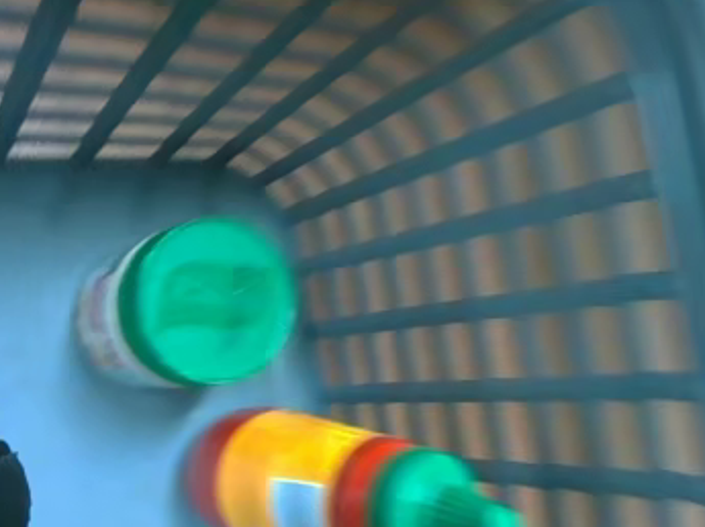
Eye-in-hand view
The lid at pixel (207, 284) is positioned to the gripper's left.
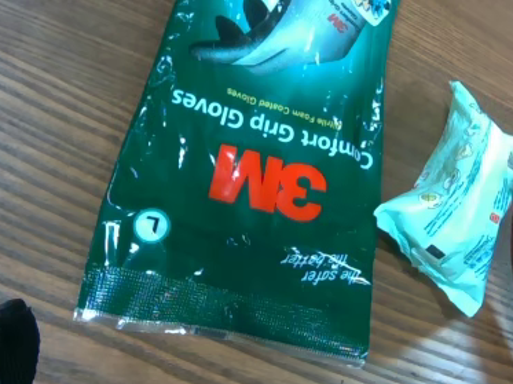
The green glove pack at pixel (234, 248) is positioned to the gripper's left.
